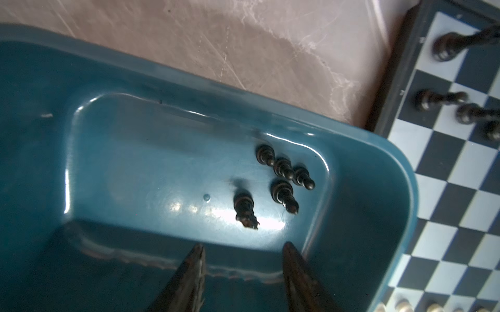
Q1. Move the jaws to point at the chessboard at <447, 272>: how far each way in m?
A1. right by 0.208 and down by 0.094

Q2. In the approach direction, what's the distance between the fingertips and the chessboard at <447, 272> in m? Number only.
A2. 0.045

